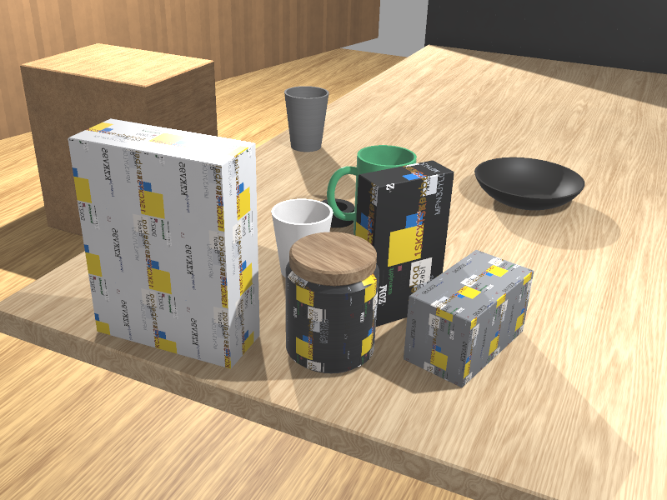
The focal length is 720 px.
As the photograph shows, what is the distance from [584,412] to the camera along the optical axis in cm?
64.2

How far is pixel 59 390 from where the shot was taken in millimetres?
1921

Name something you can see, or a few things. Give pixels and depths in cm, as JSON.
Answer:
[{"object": "bowl", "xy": [529, 182], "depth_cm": 108.6}, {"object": "jar", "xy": [331, 302], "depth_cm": 63.6}, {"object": "box", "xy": [467, 316], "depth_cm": 63.9}]

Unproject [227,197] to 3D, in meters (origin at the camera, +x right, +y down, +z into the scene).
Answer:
(-0.089, -0.043, 0.605)

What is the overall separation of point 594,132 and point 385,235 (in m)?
0.78

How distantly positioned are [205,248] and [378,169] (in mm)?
302

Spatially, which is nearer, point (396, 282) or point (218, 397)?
point (218, 397)

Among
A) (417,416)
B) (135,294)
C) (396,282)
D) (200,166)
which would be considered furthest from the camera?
(396,282)

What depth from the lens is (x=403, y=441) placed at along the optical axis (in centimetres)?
60.3

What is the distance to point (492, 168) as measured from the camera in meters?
1.08

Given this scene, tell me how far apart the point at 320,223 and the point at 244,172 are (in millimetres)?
179

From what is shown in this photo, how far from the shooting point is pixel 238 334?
68.0 cm

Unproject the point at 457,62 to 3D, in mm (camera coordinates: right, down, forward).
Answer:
(302, -457, 1770)

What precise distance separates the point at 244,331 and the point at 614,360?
363 mm

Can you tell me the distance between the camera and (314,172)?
1.12 metres

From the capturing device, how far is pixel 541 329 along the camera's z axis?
2.478 feet

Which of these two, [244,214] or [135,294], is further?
[135,294]

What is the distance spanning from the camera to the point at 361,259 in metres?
0.65
